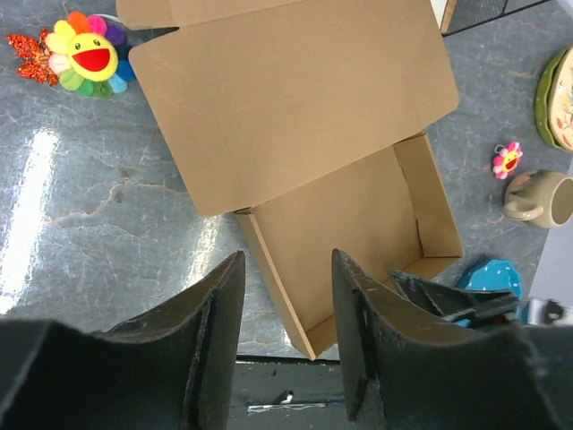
Operator: how much further forward from fingertips to the box located at x=291, y=105
Use centimetres. Just the number.
Robot: 22.2
Operator: fingertips—the rainbow plush flower located at x=84, y=44 distance? Use centimetres. Just the number.
Robot: 29.1
Operator: Tell me the sideways distance I'd have to cover to line up with the box located at x=291, y=105. Use centimetres. Just the number. Count left as positive.
Robot: -0.2
